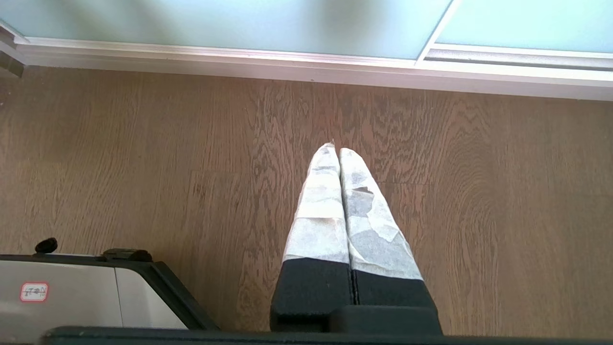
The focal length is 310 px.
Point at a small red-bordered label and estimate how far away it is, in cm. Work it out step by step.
Position in the image: (34, 291)
Edge pixels: (20, 292), (48, 292)
Size in pixels = 48 − 20 = 28 px
Actual size ≈ 3.3 cm
Depth = focal length × actual size ÷ size in pixels = 310 × 3.3 ÷ 28 = 36.5 cm
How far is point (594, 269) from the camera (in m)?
0.64
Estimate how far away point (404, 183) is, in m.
0.68
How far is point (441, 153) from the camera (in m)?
0.69
